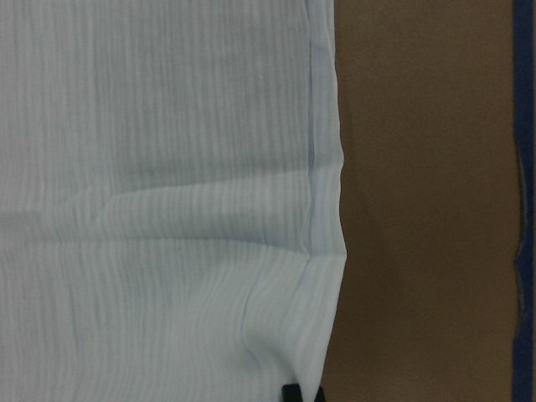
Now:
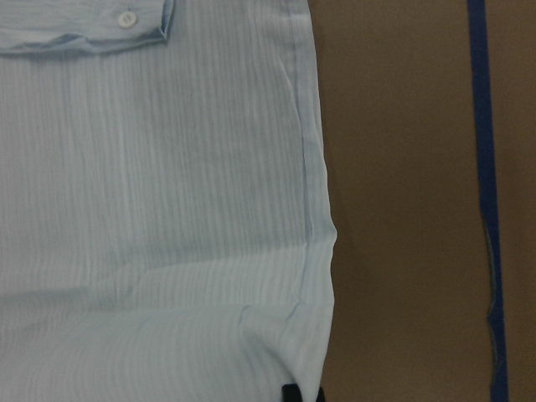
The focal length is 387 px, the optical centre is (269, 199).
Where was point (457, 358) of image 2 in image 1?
[477, 308]
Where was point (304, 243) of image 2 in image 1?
[306, 167]
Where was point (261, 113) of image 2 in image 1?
[263, 11]
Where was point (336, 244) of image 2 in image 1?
[342, 170]
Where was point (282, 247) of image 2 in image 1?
[279, 172]
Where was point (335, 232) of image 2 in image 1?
[342, 155]
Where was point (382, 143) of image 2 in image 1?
[403, 53]
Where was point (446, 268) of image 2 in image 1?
[470, 202]
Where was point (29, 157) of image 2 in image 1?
out of view
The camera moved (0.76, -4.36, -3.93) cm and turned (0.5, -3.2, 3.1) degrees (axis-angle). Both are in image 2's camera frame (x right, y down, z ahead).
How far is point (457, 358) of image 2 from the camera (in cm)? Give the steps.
Same point in image 1: (477, 308)
Lens distortion: small
Without the rotation = (477, 308) rotated by (-0.5, 3.2, -3.1) degrees = (512, 303)
Shift in x = 512 - 457 = 55 px
Pixels from centre = 512 - 269 = 243 px
Depth = (focal length * move right - pixels from centre * move ahead) / shift = (387 * 0.76 - 243 * (-3.93)) / 55 = (294.12 - (-954.99)) / 55 = 1249.11 / 55 = 22.7 cm
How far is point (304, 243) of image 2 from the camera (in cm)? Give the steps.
Same point in image 1: (306, 167)
Lens distortion: small
Without the rotation = (306, 167) rotated by (-0.5, 3.2, -3.1) degrees = (326, 168)
Shift in y = 168 - 243 = -75 px
Pixels from centre = 168 - 199 = -31 px
Depth = (focal length * move down - pixels from centre * move ahead) / shift = (387 * (-4.36) - (-31) * (-3.93)) / (-75) = (-1687.32 - 121.83) / (-75) = -1809.15 / (-75) = 24.1 cm
